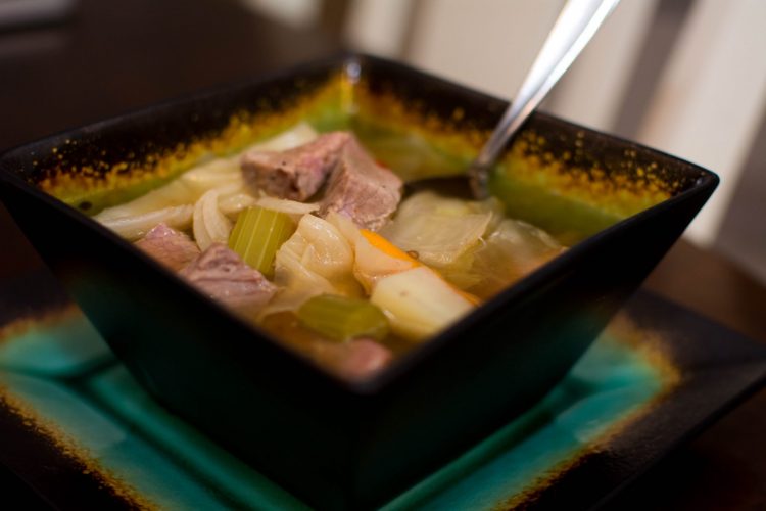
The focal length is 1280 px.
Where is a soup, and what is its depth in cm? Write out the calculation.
Position in the image: (331, 246)
Edges: (98, 214), (556, 254)
Size in the image = sqrt((556 - 98)^2 + (254 - 214)^2) = 460 px
True size ≈ 11.9 cm
Depth = focal length * true size / size in the image = 1280 * 11.9 / 460 = 33.1 cm
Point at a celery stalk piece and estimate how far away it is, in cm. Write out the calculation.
Position in the image: (343, 318)
Edges: (297, 311), (387, 325)
Size in the image = sqrt((387 - 297)^2 + (325 - 311)^2) = 91 px
True size ≈ 2.1 cm
Depth = focal length * true size / size in the image = 1280 * 2.1 / 91 = 29.5 cm
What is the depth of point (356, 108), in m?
0.420
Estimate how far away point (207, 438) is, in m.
0.322
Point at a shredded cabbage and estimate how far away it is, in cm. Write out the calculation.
Position in the image: (440, 227)
Edges: (382, 234), (500, 217)
Size in the image = sqrt((500 - 382)^2 + (234 - 217)^2) = 119 px
True size ≈ 3.3 cm
Depth = focal length * true size / size in the image = 1280 * 3.3 / 119 = 35.5 cm
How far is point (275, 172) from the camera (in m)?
0.355
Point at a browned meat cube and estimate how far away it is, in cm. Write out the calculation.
Position in the image: (294, 167)
Edges: (246, 182), (350, 138)
Size in the image = sqrt((350 - 246)^2 + (182 - 138)^2) = 113 px
True size ≈ 3.2 cm
Depth = focal length * true size / size in the image = 1280 * 3.2 / 113 = 36.2 cm
